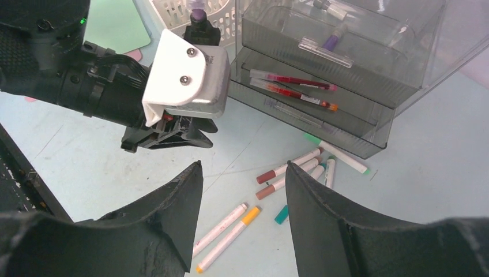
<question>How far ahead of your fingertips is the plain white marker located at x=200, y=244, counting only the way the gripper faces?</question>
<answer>about 2.4 centimeters</answer>
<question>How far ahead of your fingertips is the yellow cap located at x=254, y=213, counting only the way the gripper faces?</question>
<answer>about 6.7 centimeters</answer>
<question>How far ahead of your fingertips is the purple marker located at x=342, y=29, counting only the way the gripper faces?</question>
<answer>about 28.1 centimeters</answer>
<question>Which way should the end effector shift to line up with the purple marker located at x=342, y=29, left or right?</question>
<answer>right</answer>
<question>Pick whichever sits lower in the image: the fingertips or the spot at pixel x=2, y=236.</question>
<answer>the spot at pixel x=2, y=236</answer>
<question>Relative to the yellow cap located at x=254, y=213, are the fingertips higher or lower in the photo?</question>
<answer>higher</answer>
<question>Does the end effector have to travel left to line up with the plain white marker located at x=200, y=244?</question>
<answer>yes</answer>
